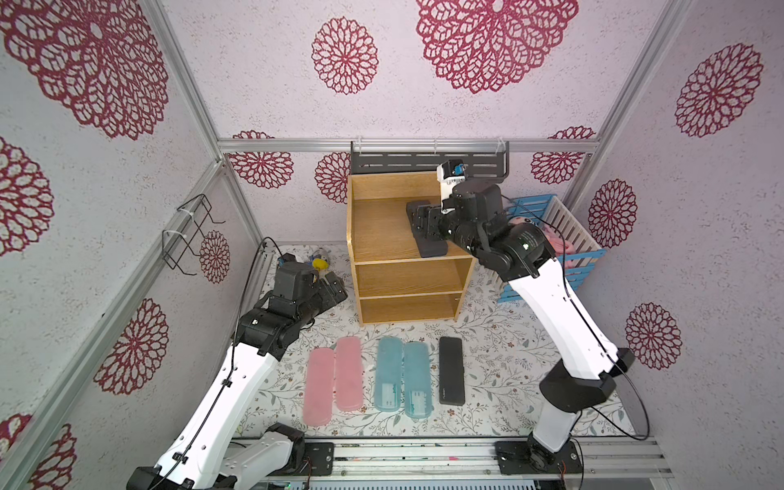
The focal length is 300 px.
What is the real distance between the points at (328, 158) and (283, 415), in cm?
78.9
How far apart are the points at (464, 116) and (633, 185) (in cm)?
51.8
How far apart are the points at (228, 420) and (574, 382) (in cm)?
50.1
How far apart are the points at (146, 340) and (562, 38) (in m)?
1.240
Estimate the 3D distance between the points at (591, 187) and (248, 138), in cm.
113.4
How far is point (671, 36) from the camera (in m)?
0.730
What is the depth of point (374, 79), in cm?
82.4
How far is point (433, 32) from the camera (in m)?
0.745
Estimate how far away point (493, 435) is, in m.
0.797
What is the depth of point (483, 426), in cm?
80.9
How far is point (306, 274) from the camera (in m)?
0.531
